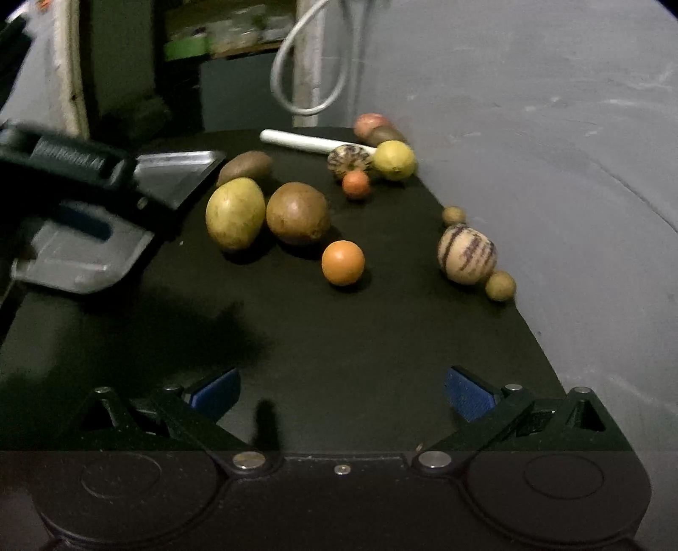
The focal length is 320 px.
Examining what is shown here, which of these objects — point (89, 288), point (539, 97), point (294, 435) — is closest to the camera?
point (294, 435)

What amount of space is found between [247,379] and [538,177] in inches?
10.25

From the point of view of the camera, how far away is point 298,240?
251mm

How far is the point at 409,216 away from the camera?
0.336 m

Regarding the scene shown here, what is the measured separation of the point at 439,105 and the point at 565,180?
22.2 centimetres

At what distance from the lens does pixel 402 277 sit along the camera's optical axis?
26.2 centimetres

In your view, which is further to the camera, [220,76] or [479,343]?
[220,76]

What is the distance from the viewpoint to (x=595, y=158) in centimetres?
14.8

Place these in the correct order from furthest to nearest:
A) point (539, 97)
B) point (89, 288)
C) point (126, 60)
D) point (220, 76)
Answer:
point (126, 60) > point (220, 76) > point (89, 288) > point (539, 97)

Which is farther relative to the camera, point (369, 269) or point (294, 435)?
point (369, 269)

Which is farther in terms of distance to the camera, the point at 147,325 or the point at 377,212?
the point at 377,212

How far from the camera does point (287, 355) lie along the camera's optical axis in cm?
19.9

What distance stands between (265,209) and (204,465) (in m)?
0.241

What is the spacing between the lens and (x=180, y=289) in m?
0.231

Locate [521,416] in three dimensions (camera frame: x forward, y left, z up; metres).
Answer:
(0.073, -0.049, -0.034)

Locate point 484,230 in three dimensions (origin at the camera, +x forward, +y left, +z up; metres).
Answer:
(0.292, -0.141, 0.062)

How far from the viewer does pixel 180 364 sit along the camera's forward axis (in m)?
0.184

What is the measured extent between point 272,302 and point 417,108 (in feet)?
1.169

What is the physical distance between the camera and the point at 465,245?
0.231m

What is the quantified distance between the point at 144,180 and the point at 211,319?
31.0cm

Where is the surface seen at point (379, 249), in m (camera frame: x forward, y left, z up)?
(0.287, -0.032, 0.039)

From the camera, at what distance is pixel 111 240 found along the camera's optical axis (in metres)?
0.274

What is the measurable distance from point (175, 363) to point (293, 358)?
0.080 m
